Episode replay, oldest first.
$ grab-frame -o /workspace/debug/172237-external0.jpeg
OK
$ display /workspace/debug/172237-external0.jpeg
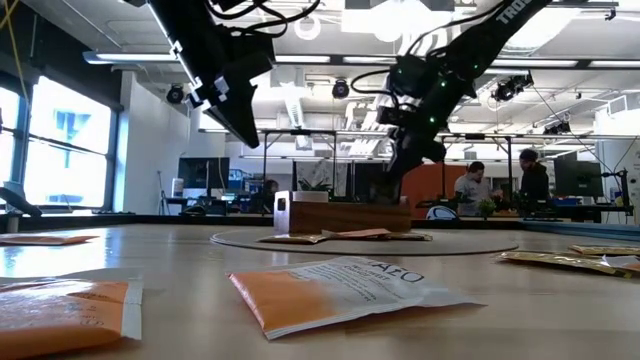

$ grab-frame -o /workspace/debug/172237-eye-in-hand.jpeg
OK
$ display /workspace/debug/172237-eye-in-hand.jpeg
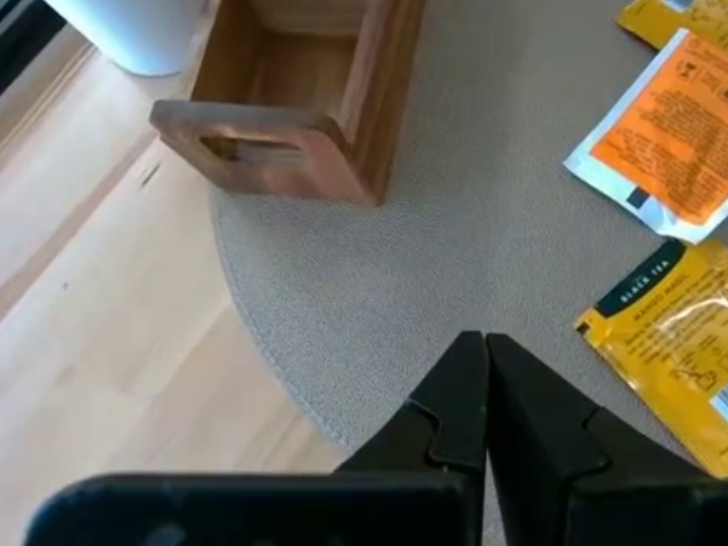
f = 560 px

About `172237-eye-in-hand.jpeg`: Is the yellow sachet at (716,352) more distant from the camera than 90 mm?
Yes.
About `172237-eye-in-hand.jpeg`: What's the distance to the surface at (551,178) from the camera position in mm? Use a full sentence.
The distance from the camera to the surface at (551,178) comes out to 240 mm.
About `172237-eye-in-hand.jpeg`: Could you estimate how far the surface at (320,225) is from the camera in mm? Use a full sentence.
The image puts the surface at (320,225) at a depth of 263 mm.
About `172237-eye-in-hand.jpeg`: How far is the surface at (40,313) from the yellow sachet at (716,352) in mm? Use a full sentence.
As the crow flies, the surface at (40,313) to the yellow sachet at (716,352) is 300 mm.
